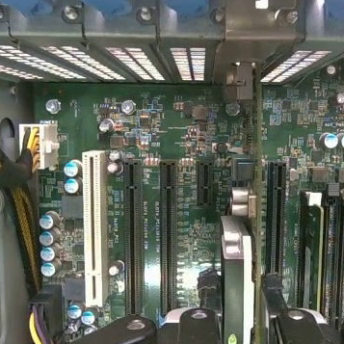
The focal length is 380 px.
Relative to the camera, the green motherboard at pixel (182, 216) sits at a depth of 22.1 cm.
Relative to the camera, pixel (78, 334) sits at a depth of 23.1 cm.
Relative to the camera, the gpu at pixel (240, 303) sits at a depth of 13.8 cm.
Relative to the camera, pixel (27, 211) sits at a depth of 21.3 cm.
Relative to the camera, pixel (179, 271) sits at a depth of 22.5 cm.
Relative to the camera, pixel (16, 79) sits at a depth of 20.0 cm.
